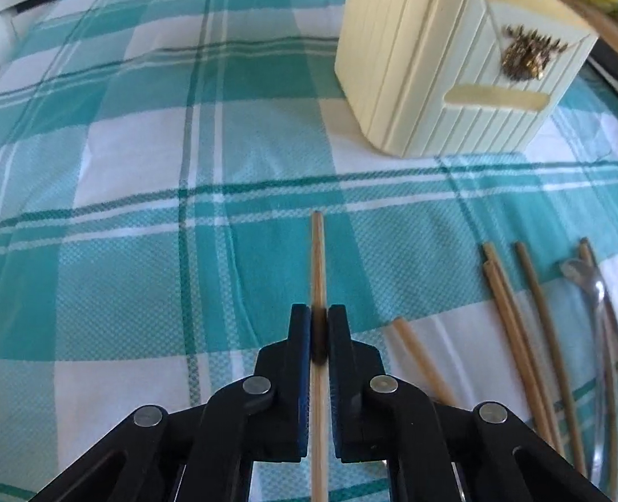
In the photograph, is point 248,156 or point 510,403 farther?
point 248,156

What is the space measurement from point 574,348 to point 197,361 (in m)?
0.226

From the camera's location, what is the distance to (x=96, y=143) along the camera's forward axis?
215 mm

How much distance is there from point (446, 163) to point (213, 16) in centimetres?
28.9

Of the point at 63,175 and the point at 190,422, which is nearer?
the point at 190,422

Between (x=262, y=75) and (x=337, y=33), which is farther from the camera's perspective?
(x=337, y=33)

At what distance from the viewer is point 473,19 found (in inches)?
5.34

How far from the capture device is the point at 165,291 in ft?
0.569

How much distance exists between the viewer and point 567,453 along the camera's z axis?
14.2 cm

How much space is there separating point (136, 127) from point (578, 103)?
475 mm

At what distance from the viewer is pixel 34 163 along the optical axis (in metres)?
0.203

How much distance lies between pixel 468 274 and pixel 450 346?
0.150 ft

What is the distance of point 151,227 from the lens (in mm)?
190

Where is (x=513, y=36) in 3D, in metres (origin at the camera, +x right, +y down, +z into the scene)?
(0.114, -0.117, 0.144)

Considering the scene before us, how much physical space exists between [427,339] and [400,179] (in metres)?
0.105

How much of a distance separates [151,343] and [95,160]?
13.7 centimetres

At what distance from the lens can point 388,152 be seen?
230 mm

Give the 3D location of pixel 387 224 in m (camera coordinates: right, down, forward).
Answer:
(0.046, -0.016, 0.205)

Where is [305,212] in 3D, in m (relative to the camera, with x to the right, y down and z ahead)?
(-0.002, -0.022, 0.204)

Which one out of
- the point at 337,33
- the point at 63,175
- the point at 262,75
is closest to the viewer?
the point at 63,175

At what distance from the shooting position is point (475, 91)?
0.184 meters

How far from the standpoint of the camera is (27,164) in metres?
0.201

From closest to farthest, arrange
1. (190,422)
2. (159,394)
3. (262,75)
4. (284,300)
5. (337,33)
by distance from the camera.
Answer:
(190,422)
(159,394)
(284,300)
(262,75)
(337,33)
